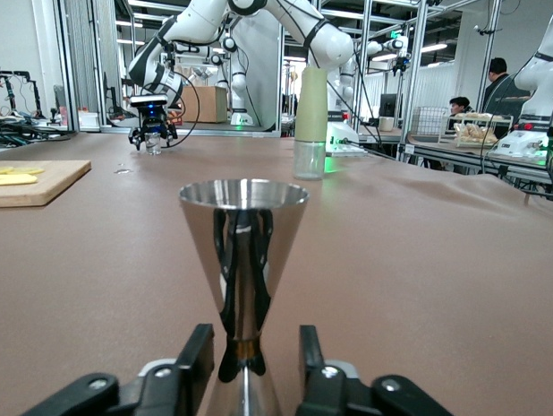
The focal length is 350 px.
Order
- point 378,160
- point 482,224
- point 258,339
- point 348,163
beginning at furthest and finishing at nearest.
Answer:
point 378,160 → point 348,163 → point 482,224 → point 258,339

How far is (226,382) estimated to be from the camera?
0.471 ft

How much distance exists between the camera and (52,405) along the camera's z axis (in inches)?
3.85

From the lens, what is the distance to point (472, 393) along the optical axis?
188 mm

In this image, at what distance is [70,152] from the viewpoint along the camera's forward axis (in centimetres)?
103.6

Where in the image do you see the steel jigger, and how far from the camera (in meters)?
(243, 262), 0.113 meters

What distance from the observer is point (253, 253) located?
0.368ft

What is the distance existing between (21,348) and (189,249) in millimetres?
175

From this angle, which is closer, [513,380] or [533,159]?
[513,380]

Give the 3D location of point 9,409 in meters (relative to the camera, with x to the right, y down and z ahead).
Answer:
(-0.129, 0.097, 0.166)

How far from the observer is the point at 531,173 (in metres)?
1.388

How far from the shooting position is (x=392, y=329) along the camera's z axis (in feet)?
0.796

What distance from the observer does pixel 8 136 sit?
120.3 centimetres

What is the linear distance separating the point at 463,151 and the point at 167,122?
4.810ft

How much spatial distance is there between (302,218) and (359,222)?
79 mm

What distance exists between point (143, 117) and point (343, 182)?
63.8 centimetres

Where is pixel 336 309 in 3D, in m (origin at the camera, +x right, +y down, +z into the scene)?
(0.046, 0.078, 0.265)

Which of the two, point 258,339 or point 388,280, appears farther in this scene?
point 388,280
